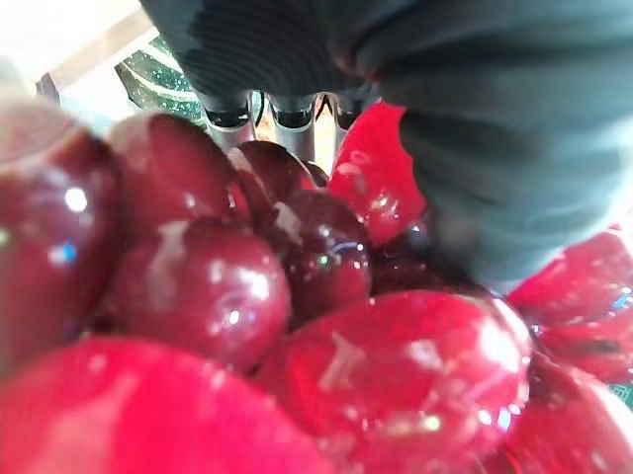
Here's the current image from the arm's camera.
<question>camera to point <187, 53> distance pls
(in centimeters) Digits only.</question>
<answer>7.6</answer>
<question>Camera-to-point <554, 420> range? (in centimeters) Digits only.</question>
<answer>6.9</answer>
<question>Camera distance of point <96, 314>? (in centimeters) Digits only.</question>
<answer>7.3</answer>
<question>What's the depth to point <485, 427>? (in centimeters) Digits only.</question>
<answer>6.3</answer>
